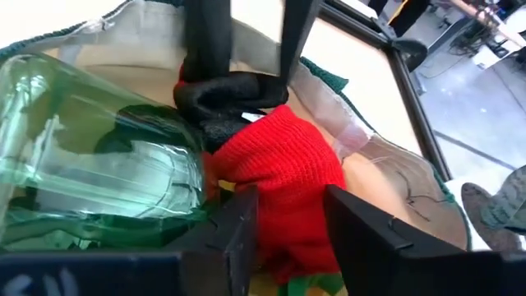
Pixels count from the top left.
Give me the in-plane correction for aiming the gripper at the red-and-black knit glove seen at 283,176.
left by 0.1 inches, then up by 0.4 inches
